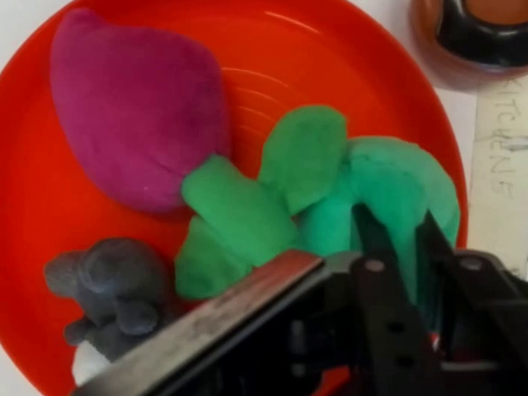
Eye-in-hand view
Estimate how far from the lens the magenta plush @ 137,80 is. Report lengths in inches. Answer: roughly 6.9 inches
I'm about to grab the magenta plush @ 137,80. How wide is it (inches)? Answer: roughly 2.5 inches
